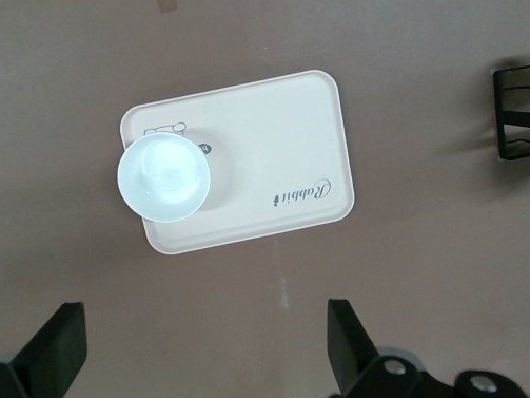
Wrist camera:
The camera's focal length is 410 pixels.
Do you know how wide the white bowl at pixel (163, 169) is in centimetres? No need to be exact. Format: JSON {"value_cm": 12}
